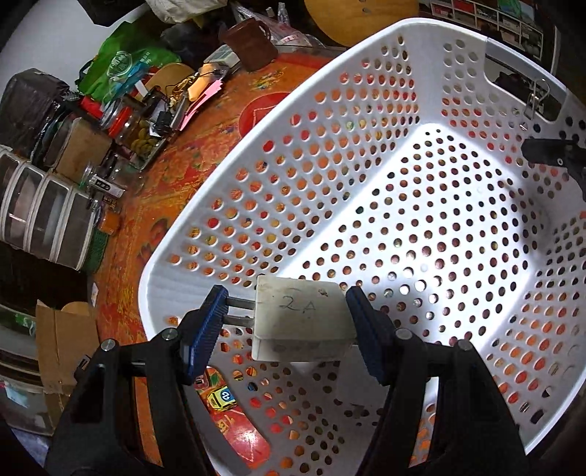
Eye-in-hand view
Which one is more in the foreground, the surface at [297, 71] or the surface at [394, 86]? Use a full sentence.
Measured from the camera, the closer of the surface at [297, 71] and the surface at [394, 86] is the surface at [394, 86].
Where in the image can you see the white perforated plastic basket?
[421, 234]
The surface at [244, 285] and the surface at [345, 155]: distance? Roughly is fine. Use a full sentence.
The distance of the surface at [244, 285] from the surface at [345, 155] is about 138 mm.
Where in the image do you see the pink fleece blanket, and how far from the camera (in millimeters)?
I don't see any pink fleece blanket in this image.
